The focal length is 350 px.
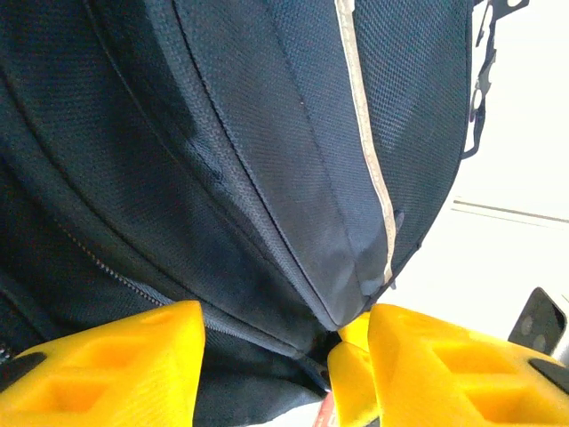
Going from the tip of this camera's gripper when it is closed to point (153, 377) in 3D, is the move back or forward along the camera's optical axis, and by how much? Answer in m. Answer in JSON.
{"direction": "back", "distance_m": 0.034}

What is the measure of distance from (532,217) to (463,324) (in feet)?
0.910

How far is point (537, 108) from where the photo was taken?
537 millimetres

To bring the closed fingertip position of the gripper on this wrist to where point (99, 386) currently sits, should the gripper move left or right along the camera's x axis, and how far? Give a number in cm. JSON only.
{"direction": "left", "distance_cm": 3.2}

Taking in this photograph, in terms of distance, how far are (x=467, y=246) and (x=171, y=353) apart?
84.8 cm

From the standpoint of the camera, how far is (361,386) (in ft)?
0.524

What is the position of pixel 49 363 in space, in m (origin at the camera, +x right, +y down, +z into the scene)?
(-0.042, 0.027, 0.061)

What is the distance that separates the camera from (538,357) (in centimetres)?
6.5

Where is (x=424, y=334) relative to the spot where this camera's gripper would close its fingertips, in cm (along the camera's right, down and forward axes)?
(2.9, -0.4, -2.3)

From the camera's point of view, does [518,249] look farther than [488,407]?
Yes

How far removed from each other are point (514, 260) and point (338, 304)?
74.1 centimetres

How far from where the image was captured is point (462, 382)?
2.26 inches

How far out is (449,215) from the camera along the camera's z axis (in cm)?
84.9

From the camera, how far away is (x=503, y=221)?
0.786 m

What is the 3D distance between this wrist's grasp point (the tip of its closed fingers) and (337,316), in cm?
7.6

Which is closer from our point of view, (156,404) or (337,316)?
(156,404)

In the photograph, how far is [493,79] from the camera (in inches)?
20.94

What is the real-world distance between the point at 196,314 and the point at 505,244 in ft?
2.775

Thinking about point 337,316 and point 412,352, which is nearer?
point 412,352

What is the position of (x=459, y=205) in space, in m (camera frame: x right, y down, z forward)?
(0.423, -0.016, 0.833)

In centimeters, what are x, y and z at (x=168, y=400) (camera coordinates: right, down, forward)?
(-2.3, 3.8, 6.9)

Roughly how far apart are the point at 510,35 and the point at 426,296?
52.4 cm

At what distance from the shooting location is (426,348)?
6.7 cm

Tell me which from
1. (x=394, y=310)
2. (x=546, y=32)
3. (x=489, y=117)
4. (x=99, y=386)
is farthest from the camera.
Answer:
(x=489, y=117)

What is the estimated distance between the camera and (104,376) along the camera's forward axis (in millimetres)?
58

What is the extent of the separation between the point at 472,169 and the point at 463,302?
0.282 metres

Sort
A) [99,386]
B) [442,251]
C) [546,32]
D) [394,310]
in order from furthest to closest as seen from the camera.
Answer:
[442,251], [546,32], [394,310], [99,386]
